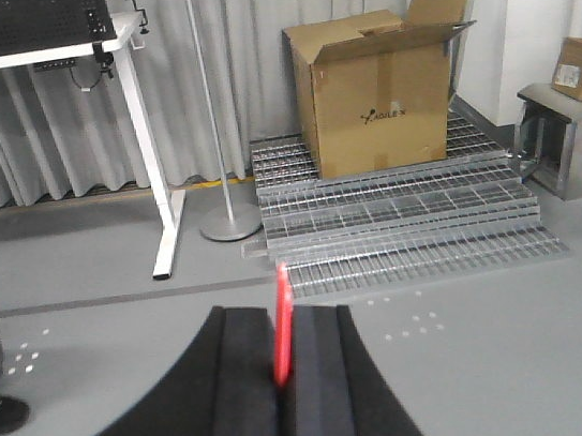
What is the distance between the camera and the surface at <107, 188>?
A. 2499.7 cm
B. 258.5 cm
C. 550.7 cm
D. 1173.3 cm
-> B. 258.5 cm
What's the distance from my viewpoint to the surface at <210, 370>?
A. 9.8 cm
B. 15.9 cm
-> A. 9.8 cm
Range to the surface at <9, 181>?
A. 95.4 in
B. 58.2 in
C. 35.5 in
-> A. 95.4 in
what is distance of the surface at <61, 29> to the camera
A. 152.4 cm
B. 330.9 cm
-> A. 152.4 cm
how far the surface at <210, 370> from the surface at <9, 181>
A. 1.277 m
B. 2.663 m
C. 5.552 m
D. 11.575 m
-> B. 2.663 m
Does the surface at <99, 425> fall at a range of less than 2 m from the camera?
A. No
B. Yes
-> B. Yes
